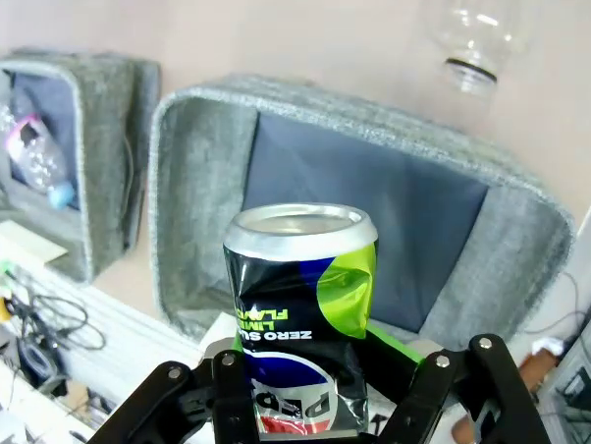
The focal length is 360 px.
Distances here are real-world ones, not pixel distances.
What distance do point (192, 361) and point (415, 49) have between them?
0.632m

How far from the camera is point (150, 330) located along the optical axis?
633 millimetres

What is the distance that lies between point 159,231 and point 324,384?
19.6cm

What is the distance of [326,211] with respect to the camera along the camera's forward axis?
0.122 m

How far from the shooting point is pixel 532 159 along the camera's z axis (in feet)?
0.869

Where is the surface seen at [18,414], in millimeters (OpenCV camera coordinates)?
(-873, 595, 759)

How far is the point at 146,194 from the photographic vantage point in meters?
0.363

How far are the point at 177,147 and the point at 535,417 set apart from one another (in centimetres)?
26.1

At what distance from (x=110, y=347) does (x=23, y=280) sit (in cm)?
27.4

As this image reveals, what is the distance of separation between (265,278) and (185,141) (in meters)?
0.189

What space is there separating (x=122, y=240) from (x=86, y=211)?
0.311ft

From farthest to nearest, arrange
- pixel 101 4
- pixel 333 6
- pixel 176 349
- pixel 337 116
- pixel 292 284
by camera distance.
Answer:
pixel 176 349 → pixel 101 4 → pixel 333 6 → pixel 337 116 → pixel 292 284

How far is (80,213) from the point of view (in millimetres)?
387

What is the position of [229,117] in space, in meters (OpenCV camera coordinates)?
(-0.054, -0.086, 0.282)

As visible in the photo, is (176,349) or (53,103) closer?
(53,103)

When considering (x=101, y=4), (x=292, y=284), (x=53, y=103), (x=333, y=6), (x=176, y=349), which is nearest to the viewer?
(x=292, y=284)

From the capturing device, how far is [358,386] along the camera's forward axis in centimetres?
11.4

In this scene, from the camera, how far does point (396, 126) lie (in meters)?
0.212

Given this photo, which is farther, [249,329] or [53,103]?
[53,103]

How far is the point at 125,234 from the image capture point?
36.5cm

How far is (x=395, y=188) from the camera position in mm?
295

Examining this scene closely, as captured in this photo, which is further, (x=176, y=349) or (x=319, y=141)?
(x=176, y=349)

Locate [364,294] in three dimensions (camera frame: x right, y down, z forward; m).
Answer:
(0.022, 0.023, 0.111)
